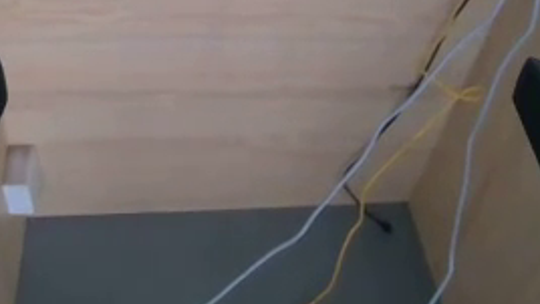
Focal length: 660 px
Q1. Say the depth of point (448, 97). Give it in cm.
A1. 115.3 centimeters

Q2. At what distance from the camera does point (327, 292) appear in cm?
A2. 124.7 centimeters

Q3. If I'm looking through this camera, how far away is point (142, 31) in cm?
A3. 93.4 centimeters

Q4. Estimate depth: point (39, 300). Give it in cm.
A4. 116.4 centimeters

